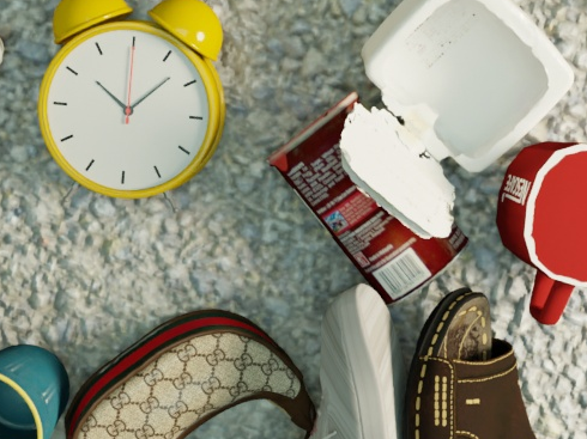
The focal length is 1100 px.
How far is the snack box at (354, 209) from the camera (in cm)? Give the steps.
Endpoints: (309, 124), (432, 278)
True size ≈ 12.4 cm
Apparent size = sqrt((432 - 309)^2 + (278 - 124)^2) = 197 px
Distance = focal length * true size / apparent size = 1100 * 12.4 / 197 = 69.2 cm
